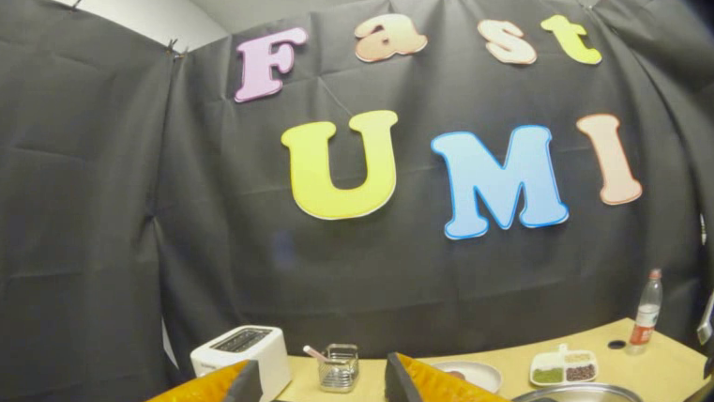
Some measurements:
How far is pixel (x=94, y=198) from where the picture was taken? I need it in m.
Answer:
In camera coordinates, pixel (x=94, y=198) has a depth of 0.67 metres.
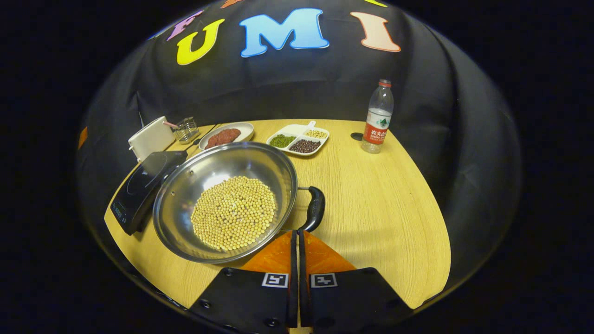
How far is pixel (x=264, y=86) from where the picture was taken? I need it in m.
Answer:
In camera coordinates, pixel (x=264, y=86) has a depth of 0.52 metres.
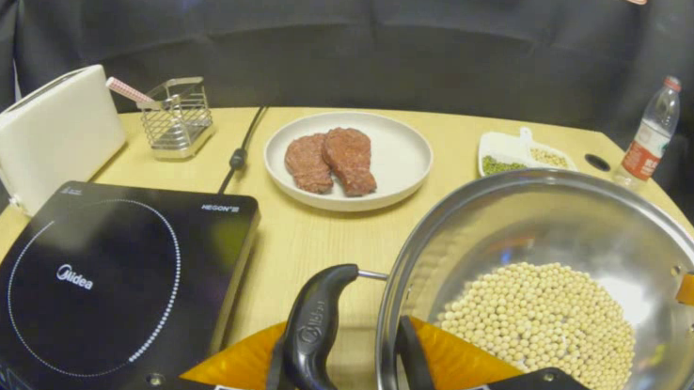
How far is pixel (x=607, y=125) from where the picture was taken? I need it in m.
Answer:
In camera coordinates, pixel (x=607, y=125) has a depth of 0.54 metres.
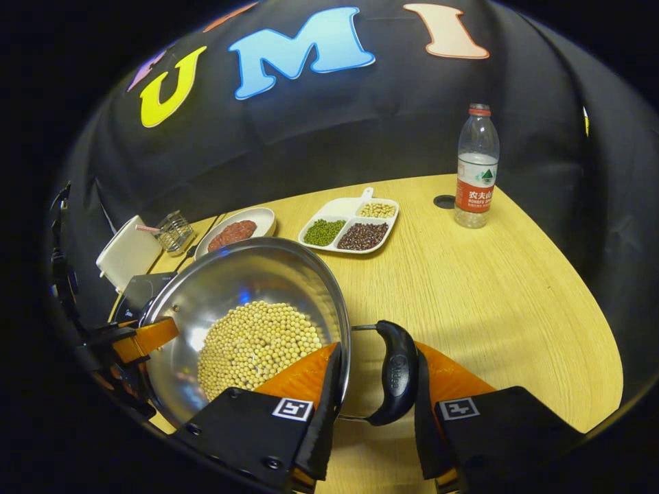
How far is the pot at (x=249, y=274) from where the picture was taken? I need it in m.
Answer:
In camera coordinates, the pot at (x=249, y=274) has a depth of 0.26 metres.
